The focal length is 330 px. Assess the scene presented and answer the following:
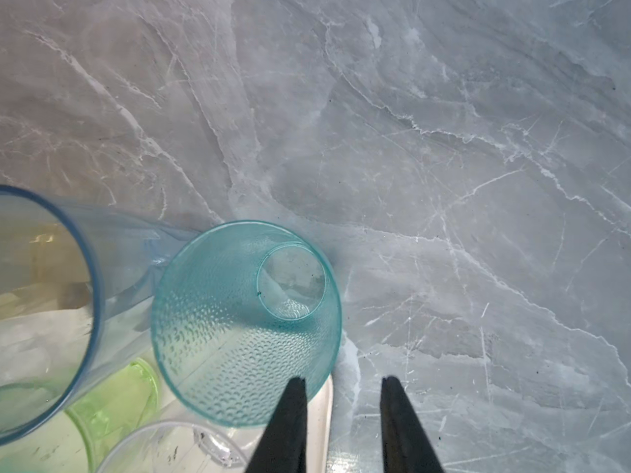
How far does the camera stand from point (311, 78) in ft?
0.839

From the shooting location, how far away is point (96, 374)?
0.433 ft

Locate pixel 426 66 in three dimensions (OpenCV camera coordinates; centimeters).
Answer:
(8.9, -12.8, 24.6)

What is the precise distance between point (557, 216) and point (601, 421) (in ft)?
0.473

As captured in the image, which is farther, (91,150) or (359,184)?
(91,150)

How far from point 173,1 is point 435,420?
14.45 inches

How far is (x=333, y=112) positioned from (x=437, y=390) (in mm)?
213

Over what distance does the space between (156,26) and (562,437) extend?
0.430 meters

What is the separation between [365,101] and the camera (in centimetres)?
25.1

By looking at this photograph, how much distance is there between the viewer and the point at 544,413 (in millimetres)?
240

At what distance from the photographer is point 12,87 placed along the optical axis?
0.281m

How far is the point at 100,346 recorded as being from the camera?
0.125m

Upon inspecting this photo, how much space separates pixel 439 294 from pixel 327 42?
0.205m

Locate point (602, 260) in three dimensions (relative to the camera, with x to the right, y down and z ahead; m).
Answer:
(0.220, 0.017, 0.233)

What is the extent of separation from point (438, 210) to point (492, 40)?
0.137 metres

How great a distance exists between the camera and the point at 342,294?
255 mm

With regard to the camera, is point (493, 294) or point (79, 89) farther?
point (79, 89)

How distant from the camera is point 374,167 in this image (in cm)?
25.1

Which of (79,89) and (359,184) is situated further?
(79,89)

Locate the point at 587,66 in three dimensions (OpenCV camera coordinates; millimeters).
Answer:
(218, -127, 232)

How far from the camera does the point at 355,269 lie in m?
0.253
